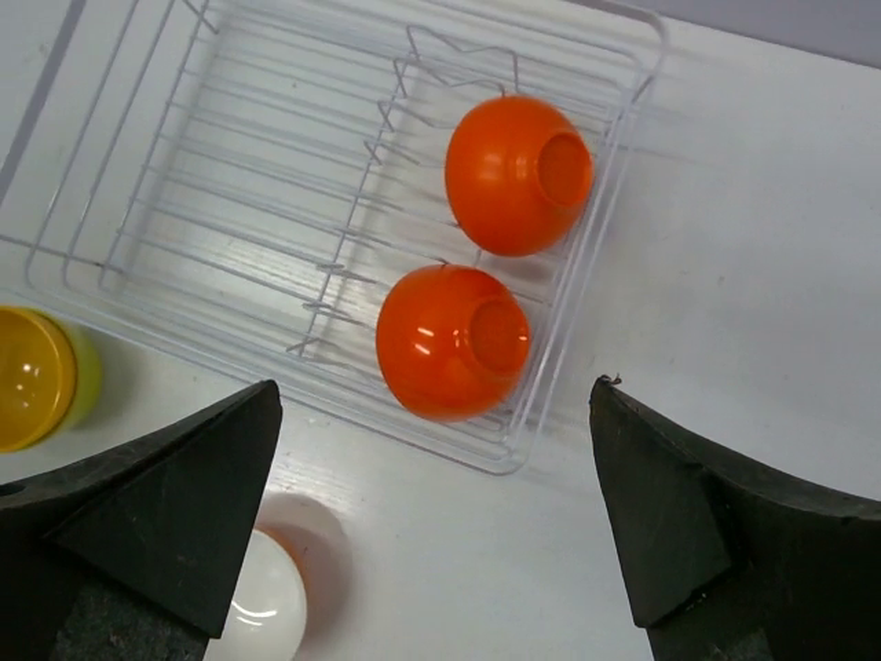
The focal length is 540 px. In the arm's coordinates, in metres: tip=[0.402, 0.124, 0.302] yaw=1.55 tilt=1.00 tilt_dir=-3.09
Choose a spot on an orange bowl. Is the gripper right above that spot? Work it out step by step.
Orange bowl: pixel (518, 172)
Where the gripper would land: (477, 393)
Error right in the picture ≈ 0.026 m
Error up in the picture ≈ 0.138 m
Picture right, in the arm's axes = (cos(yaw), sin(yaw)) = (cos(1.55), sin(1.55)) = (0.021, 1.000)
Picture up, in the arm's axes = (-sin(yaw), cos(yaw)) = (-1.000, 0.021)
Move = error right · picture right + error up · picture up = 0.026 · (0.021, 1.000) + 0.138 · (-1.000, 0.021) = (-0.137, 0.029) m
Goal = tip + move = (0.402, 0.124) + (-0.137, 0.029) = (0.265, 0.153) m
Length of the move = √((-0.137)² + 0.029²) = 0.140 m
Lined up (within 0.02 m)? 0.140 ≥ 0.02, so no
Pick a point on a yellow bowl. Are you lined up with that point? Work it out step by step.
Yellow bowl: pixel (50, 365)
Where the gripper would land: (477, 393)
Error right in the picture ≈ -0.349 m
Error up in the picture ≈ 0.020 m
Picture right, in the arm's axes = (cos(yaw), sin(yaw)) = (cos(1.55), sin(1.55)) = (0.021, 1.000)
Picture up, in the arm's axes = (-sin(yaw), cos(yaw)) = (-1.000, 0.021)
Move = error right · picture right + error up · picture up = -0.349 · (0.021, 1.000) + 0.020 · (-1.000, 0.021) = (-0.027, -0.349) m
Goal = tip + move = (0.402, 0.124) + (-0.027, -0.349) = (0.375, -0.225) m
Length of the move = √((-0.027)² + (-0.349)²) = 0.350 m
Lined up (within 0.02 m)? 0.350 ≥ 0.02, so no
